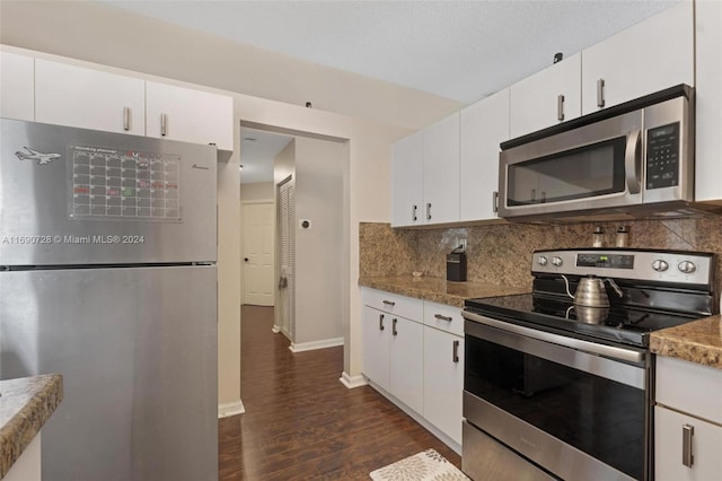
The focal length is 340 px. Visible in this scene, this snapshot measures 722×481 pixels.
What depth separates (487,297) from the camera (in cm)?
182

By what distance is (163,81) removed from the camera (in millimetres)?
2145

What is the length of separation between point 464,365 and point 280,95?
8.26 ft

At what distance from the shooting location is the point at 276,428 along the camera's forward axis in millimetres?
2254

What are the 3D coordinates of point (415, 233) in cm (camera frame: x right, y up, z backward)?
(53, 7, -327)

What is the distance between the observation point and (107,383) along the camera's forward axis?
1324mm

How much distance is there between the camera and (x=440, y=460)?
6.30 feet

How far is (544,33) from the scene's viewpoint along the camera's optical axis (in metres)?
2.50

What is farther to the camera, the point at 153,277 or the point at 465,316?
the point at 465,316

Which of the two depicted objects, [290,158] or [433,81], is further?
[290,158]

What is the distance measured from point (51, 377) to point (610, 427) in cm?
161

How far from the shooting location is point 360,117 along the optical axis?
310cm

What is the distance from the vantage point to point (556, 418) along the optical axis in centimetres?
137

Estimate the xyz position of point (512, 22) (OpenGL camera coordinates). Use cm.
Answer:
(107, 154, -238)

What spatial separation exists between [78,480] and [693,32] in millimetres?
2846

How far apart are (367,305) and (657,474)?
2.02 metres

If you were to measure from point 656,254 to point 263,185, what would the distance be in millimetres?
6611

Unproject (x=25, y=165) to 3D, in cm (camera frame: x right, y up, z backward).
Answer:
(-122, 27, -123)

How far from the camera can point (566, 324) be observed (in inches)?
51.1

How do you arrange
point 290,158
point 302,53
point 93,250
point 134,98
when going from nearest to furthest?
point 93,250, point 134,98, point 302,53, point 290,158

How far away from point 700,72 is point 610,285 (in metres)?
0.89

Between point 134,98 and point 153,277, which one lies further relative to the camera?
point 134,98

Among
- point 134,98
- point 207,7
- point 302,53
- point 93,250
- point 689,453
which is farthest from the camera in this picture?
point 302,53
